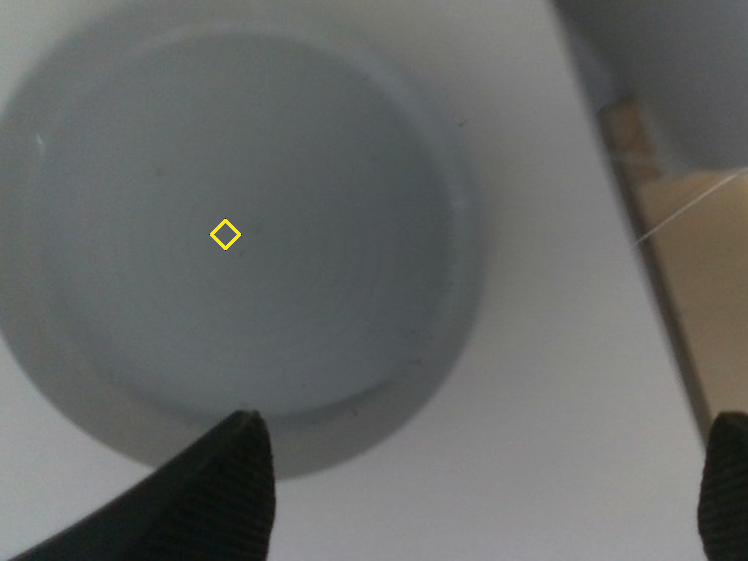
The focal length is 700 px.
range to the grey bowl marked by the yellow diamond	27.0 cm
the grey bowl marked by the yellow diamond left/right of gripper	left
